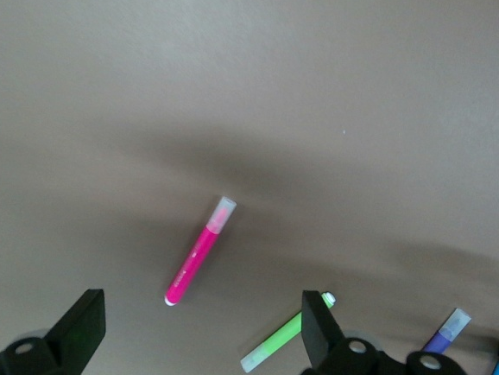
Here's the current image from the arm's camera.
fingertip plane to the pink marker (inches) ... 6.6
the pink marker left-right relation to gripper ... left
